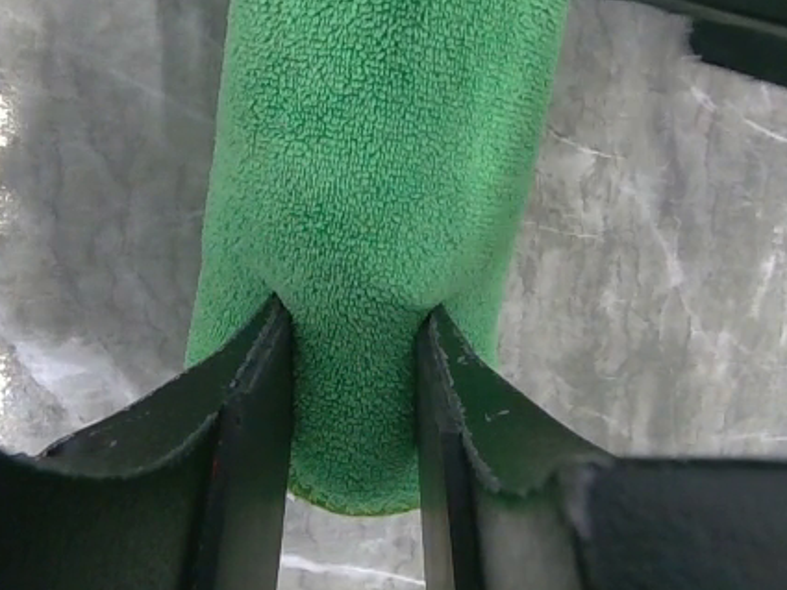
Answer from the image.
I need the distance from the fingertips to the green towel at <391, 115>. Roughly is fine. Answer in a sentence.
The gap is 2 inches.
